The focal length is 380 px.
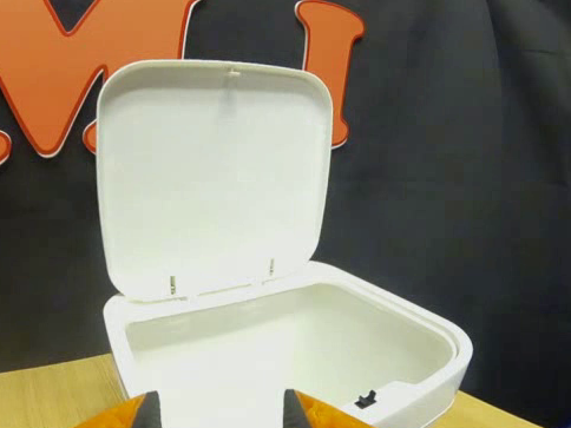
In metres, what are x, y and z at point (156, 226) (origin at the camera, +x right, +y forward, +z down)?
(-0.092, 0.258, 0.010)

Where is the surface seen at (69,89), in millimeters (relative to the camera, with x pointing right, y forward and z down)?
(-250, 376, -177)

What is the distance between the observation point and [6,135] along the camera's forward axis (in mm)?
346

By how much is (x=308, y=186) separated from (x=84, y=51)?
32.6 cm

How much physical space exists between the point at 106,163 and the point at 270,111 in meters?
0.12

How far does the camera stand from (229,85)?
9.70 inches

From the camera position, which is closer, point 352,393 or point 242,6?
point 352,393

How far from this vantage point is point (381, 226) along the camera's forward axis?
0.77 meters

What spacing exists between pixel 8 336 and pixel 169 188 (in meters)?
0.44

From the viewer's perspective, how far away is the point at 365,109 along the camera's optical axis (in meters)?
0.66

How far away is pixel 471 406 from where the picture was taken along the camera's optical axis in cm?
46.3

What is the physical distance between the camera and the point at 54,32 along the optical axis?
334 mm

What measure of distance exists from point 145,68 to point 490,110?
0.65 m

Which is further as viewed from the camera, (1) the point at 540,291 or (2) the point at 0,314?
(1) the point at 540,291

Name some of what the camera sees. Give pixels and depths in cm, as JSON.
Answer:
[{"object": "white garbage bin", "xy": [289, 370], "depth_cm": 36.1}]

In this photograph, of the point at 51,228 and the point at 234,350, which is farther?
the point at 51,228

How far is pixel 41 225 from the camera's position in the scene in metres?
0.41

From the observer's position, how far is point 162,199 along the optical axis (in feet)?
0.83
